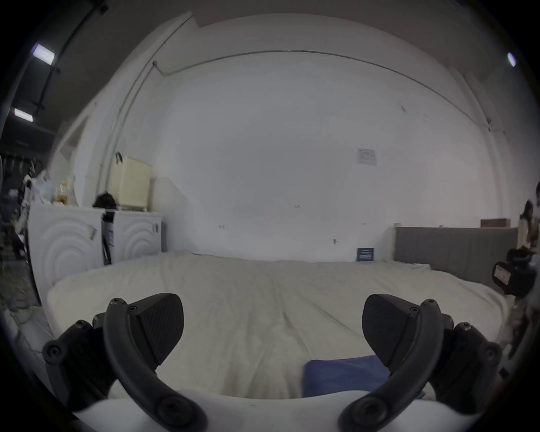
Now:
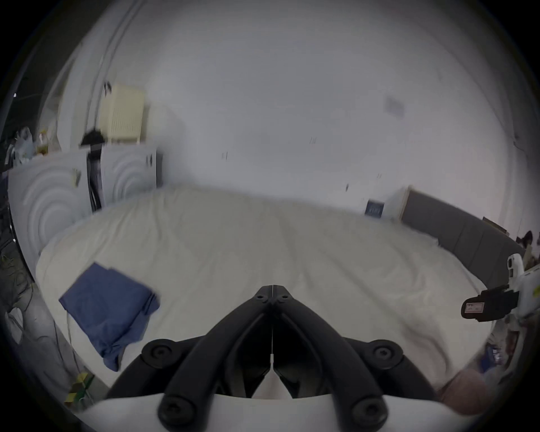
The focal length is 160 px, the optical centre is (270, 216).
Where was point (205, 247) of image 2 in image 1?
[204, 301]
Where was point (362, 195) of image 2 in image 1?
[351, 245]
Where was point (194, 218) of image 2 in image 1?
[195, 279]
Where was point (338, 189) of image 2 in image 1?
[326, 245]
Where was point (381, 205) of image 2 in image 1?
[371, 249]
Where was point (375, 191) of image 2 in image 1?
[362, 238]
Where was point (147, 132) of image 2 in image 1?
[153, 202]
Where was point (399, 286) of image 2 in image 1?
hidden
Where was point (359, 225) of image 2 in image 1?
[348, 273]
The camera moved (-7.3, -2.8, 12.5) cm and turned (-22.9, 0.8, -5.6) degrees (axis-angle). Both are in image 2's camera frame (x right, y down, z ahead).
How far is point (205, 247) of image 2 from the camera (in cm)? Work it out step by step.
Same point in image 1: (204, 301)
Lens distortion: too large to triangulate
Depth by eye ≈ 46.4 cm
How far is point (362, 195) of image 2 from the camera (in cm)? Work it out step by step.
Same point in image 1: (351, 245)
Lens distortion: too large to triangulate
Depth by eye ≈ 117.0 cm
